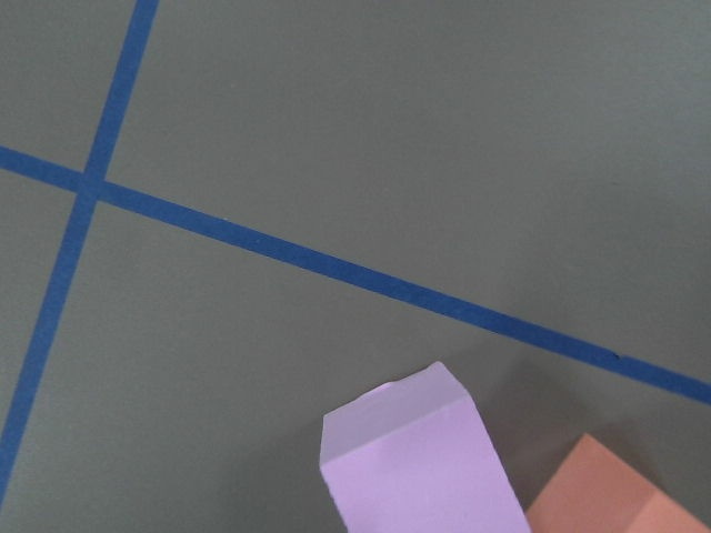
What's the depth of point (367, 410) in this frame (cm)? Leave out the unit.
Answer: 22.7
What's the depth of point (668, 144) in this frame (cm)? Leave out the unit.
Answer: 24.8
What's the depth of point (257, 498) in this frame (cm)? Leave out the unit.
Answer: 25.5
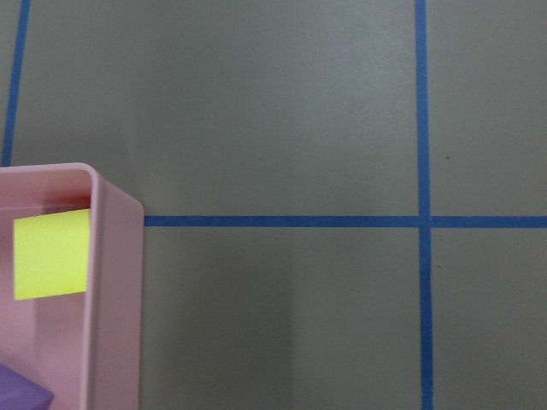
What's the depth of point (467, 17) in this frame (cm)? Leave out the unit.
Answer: 36.7
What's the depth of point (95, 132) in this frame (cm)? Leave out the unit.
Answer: 38.1
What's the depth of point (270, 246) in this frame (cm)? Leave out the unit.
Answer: 35.2
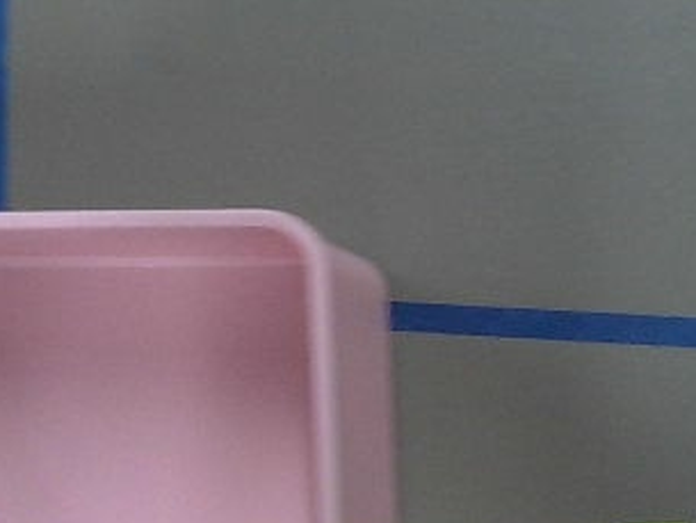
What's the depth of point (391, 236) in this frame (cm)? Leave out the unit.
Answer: 35.2
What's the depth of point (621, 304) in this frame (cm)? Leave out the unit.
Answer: 33.1
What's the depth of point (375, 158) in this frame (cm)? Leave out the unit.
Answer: 35.4
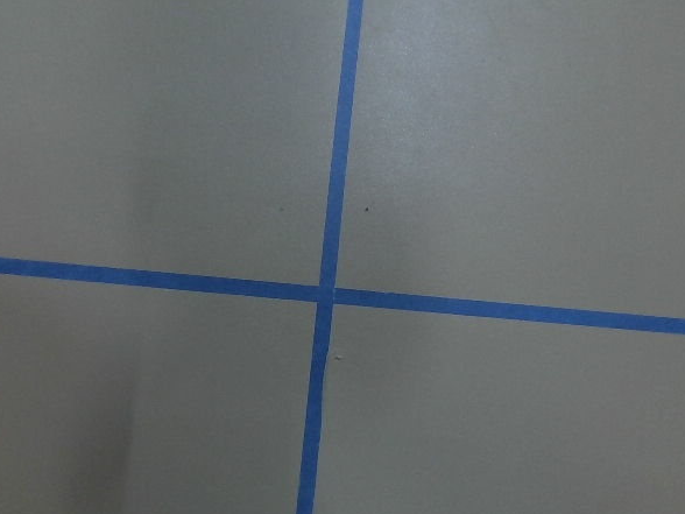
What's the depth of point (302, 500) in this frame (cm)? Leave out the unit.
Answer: 32.1
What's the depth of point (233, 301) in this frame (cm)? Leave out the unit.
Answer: 33.4
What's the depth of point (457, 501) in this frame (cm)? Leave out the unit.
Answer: 32.5
